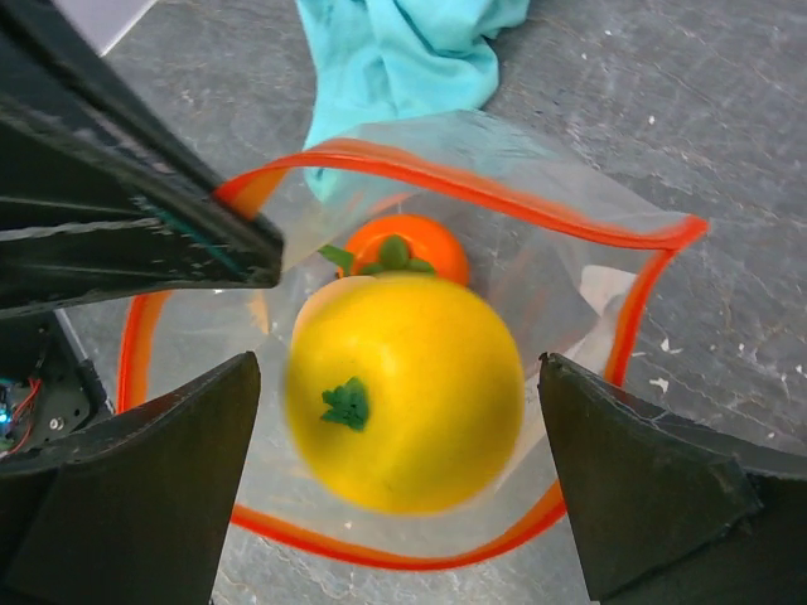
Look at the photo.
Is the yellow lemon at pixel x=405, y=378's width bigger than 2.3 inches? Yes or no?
yes

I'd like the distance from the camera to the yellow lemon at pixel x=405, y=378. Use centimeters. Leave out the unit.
13.8

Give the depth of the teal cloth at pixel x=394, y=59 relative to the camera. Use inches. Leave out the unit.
14.8

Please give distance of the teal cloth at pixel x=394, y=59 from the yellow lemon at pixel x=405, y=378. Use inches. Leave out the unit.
12.4

